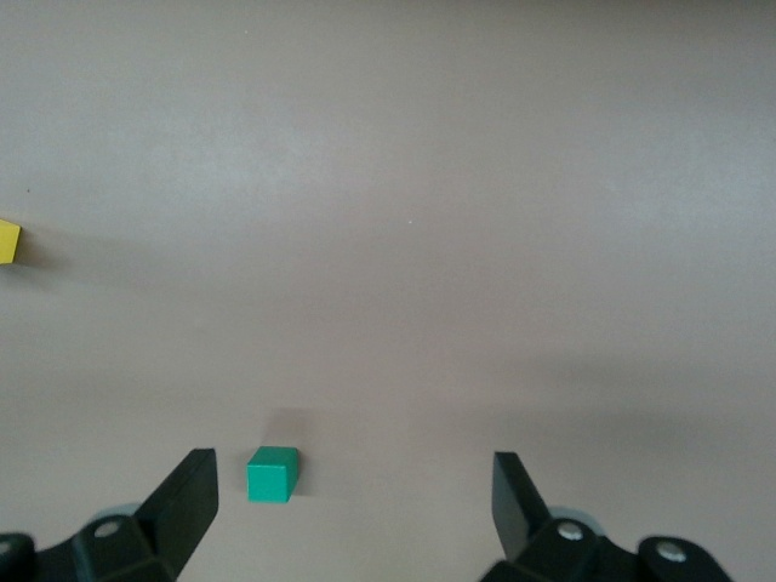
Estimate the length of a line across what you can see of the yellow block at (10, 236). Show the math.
True size ≈ 4.8 cm
Edges: (10, 223), (10, 262)
Size in the image = 262 - 223 = 39 px
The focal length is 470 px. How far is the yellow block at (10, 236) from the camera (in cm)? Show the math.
Distance = focal length · true size / size in the image = 470 · 4.8 / 39 = 57.8 cm
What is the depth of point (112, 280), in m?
0.587
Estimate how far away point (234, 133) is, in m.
0.556
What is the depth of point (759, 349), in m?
0.563
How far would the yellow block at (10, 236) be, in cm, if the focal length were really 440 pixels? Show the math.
Distance = focal length · true size / size in the image = 440 · 4.8 / 39 = 54.2 cm
